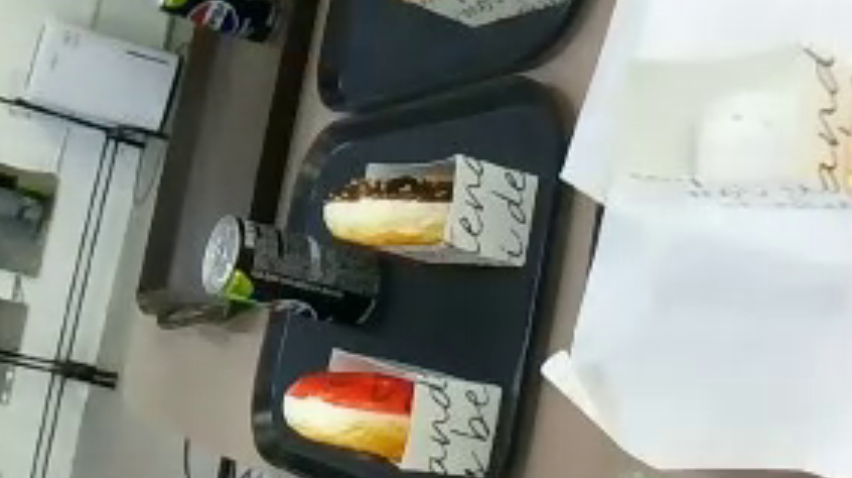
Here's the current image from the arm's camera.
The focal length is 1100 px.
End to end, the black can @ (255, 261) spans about 11.9 centimetres.
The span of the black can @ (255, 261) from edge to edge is 5.1 centimetres.
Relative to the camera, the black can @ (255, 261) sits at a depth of 68.6 centimetres.
